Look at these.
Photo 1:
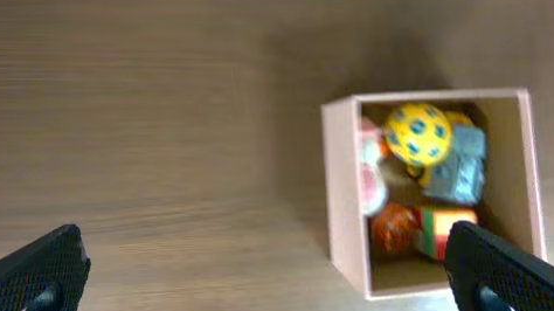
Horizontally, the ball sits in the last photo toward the right.
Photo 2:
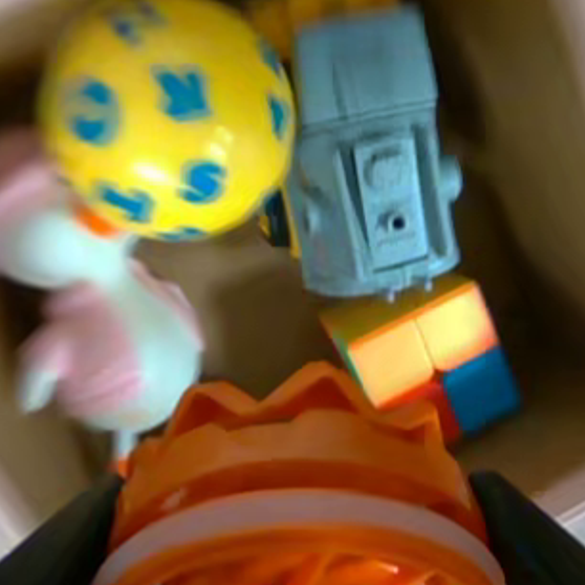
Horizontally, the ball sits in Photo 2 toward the left.
